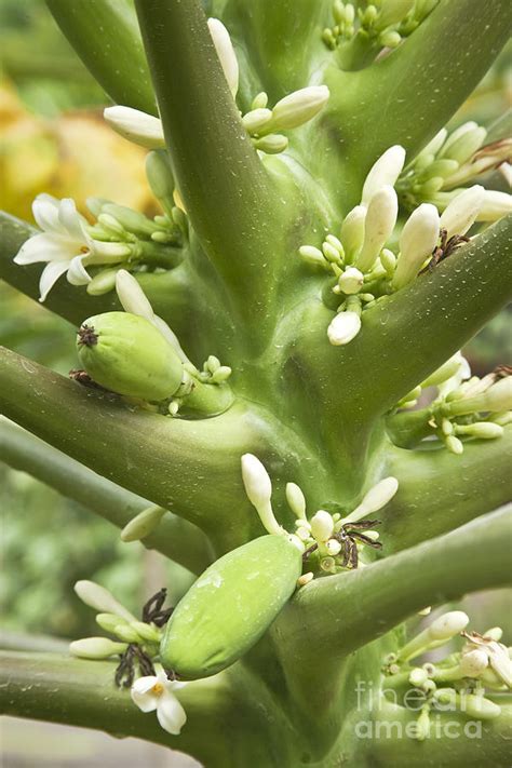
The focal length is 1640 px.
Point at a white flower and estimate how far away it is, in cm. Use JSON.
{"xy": [64, 244], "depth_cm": 63.0}
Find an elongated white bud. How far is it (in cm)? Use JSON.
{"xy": [378, 226], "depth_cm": 59.1}
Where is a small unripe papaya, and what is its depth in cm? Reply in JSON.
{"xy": [230, 607], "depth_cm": 53.0}
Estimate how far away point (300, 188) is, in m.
0.630
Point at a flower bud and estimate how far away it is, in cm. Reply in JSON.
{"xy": [416, 243], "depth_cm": 58.0}
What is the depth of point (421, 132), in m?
0.639
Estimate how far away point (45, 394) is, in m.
0.578
